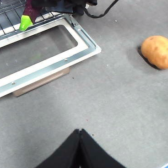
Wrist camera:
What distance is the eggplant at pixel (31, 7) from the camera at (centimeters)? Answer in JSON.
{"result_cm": 46.1}
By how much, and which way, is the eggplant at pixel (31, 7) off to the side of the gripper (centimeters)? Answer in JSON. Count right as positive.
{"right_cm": -10.7}
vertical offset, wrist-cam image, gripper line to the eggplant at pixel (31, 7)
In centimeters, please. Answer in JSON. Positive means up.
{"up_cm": 9.0}
